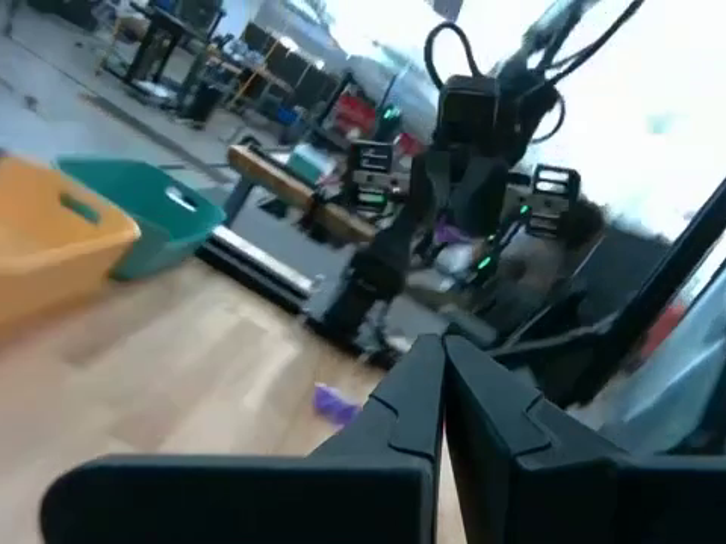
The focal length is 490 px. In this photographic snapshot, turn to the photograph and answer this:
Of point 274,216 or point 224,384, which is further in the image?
point 274,216

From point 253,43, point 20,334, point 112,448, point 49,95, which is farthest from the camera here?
point 253,43

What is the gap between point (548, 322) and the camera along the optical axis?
213.1 cm

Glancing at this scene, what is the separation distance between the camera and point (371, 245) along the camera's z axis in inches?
27.66

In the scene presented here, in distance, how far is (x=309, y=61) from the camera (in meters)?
5.111

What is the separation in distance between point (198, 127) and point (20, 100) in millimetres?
2109

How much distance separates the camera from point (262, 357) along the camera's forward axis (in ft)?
1.884

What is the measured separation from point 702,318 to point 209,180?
3.596 m

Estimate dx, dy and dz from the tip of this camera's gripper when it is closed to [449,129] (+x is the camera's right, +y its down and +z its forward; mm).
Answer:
(52, -136, 285)

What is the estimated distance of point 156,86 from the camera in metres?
5.393

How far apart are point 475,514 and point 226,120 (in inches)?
229.66

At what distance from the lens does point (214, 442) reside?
16.23 inches

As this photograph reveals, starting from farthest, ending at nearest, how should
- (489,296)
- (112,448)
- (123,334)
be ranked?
(489,296)
(123,334)
(112,448)

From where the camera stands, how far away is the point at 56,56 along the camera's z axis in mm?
4809

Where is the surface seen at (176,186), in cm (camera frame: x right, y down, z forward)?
(-26.3, -12.1, 71.4)

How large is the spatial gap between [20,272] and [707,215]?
2.541ft

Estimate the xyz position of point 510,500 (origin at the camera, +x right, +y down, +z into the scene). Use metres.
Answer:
(0.019, 0.029, 0.061)

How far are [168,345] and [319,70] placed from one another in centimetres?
510.7

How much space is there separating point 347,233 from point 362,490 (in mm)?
1677

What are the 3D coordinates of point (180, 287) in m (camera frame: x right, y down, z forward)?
(-0.221, 0.019, 0.616)

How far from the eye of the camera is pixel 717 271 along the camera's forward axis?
8.728ft

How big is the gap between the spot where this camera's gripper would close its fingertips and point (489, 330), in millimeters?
1935

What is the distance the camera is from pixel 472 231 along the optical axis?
363mm

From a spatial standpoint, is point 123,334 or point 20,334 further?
point 123,334

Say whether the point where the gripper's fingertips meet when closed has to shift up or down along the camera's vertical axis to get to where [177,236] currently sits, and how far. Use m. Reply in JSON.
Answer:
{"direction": "up", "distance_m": 0.069}

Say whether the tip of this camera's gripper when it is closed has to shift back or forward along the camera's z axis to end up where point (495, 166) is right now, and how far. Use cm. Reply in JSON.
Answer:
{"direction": "forward", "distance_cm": 25.7}

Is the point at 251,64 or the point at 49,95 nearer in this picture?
the point at 49,95
